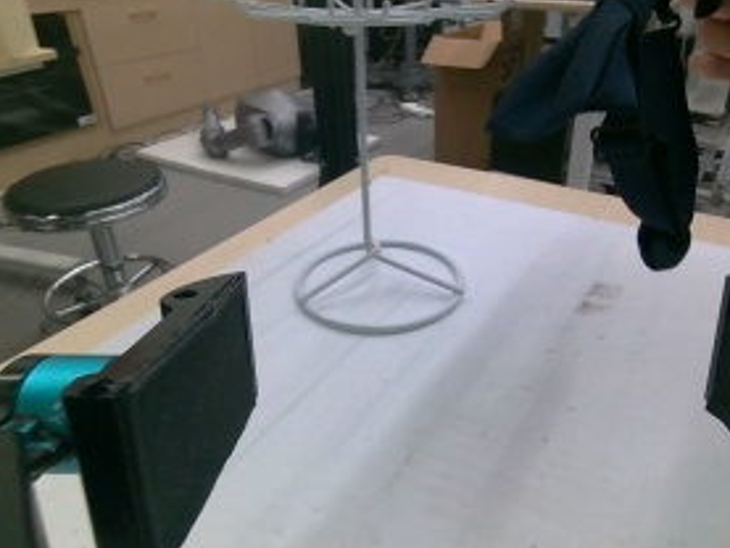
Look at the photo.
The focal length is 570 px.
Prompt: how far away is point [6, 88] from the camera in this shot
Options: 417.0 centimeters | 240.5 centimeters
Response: 240.5 centimeters

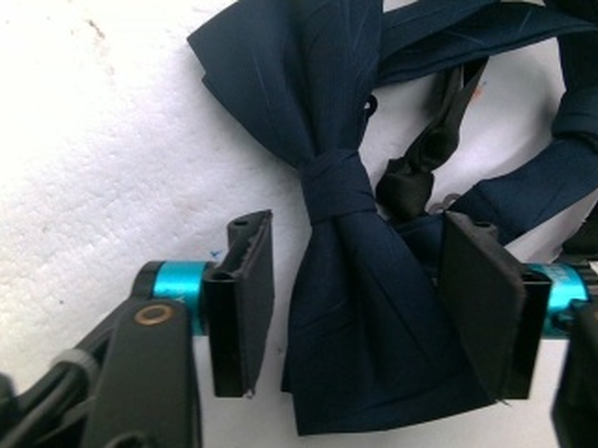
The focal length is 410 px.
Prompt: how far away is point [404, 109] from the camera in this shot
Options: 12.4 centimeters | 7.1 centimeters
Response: 12.4 centimeters

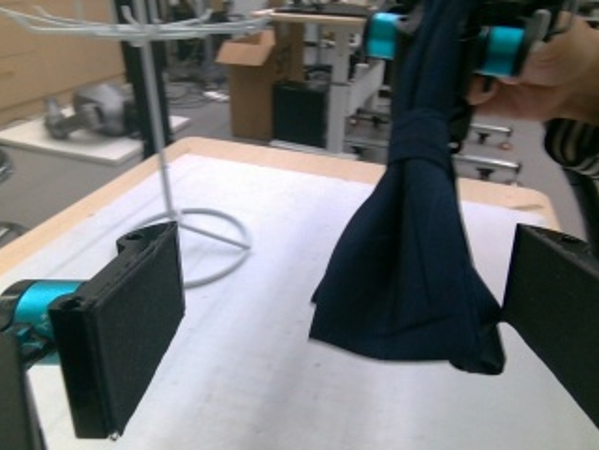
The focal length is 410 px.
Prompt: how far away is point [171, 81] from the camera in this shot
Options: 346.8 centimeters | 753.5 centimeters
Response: 346.8 centimeters

